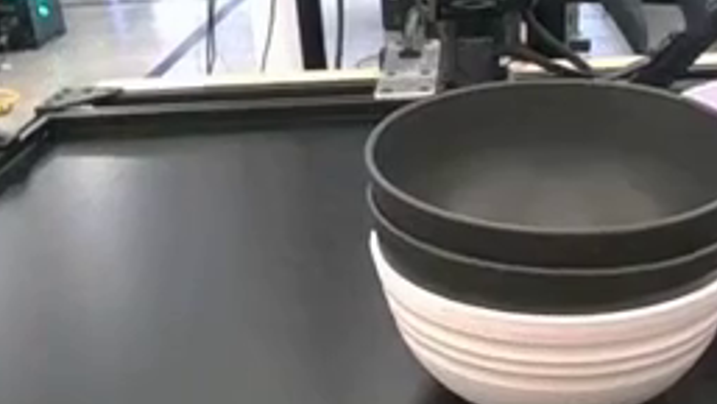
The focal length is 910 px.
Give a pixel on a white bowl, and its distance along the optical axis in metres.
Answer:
(551, 332), 0.301 metres

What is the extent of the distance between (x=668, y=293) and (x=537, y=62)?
1.640ft

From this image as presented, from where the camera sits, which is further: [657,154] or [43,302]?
[43,302]

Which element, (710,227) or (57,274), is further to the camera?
(57,274)

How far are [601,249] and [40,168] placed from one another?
0.537 metres

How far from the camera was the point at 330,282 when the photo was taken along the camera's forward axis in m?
0.498

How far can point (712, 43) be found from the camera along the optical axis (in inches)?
28.49

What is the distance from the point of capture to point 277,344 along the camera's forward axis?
17.47 inches

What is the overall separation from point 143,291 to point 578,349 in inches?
11.23

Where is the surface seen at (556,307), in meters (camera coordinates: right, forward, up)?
(0.067, 0.300, -0.036)

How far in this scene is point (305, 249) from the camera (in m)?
0.543

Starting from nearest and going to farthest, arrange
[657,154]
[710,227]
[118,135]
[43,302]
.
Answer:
[710,227] < [657,154] < [43,302] < [118,135]

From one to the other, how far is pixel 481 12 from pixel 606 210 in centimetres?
37.5

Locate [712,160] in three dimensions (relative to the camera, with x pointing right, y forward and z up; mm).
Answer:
(143, 363, 16)

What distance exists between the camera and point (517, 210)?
0.415m

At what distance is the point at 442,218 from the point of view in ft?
0.992

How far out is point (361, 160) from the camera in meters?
0.671

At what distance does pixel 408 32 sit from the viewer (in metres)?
0.767
